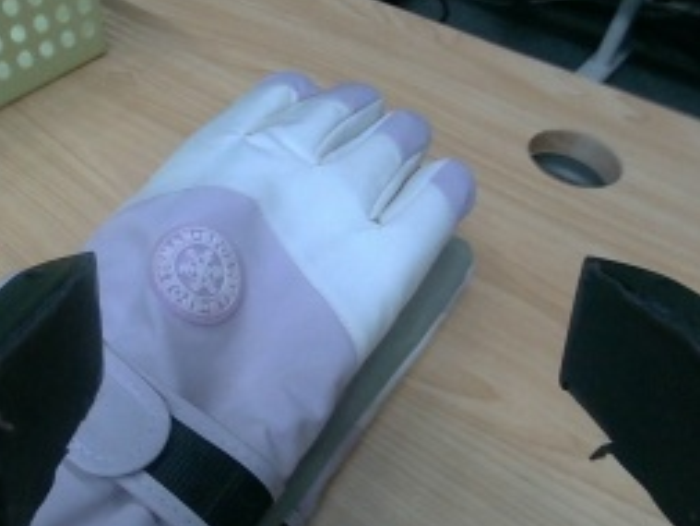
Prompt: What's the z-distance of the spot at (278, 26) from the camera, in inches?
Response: 16.1

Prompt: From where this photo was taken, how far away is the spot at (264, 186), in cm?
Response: 19.5

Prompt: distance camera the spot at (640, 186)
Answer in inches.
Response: 13.3

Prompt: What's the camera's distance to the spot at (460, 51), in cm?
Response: 41.3

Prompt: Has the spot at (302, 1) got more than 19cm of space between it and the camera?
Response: yes

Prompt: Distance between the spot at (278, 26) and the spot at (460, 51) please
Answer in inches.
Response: 4.9

